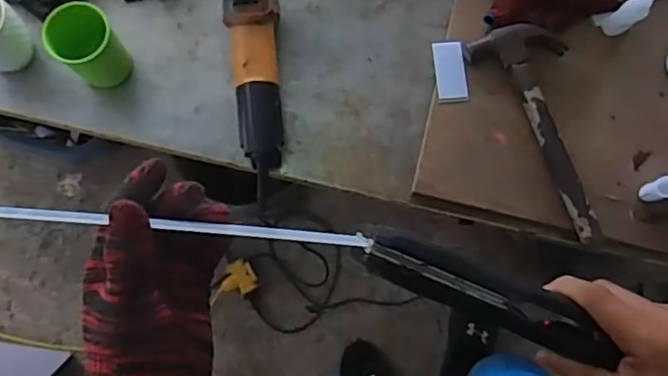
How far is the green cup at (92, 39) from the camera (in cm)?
74.9
